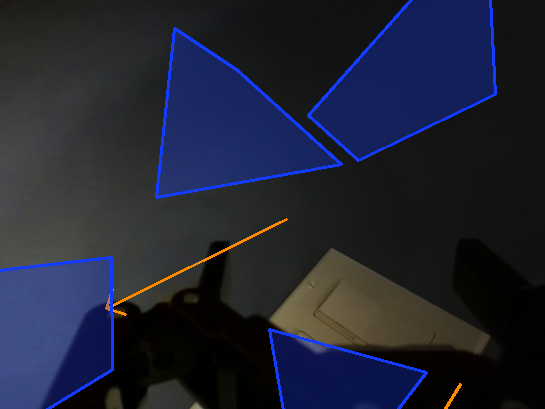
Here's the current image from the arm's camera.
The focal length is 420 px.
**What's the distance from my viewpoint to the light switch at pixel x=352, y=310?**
It's about 10.4 inches away.

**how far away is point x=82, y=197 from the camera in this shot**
16.2 inches, roughly.

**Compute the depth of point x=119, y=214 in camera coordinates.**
Somewhere near 15.1 inches.

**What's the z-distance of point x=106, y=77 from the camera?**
About 22.4 inches.

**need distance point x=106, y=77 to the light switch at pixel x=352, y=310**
Approximately 18.8 inches.

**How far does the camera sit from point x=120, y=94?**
Estimated at 20.7 inches.

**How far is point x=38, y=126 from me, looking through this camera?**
20.5 inches.

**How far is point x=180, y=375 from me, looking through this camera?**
That's 4.6 inches.

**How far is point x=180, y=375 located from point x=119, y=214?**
11.6 inches or so.

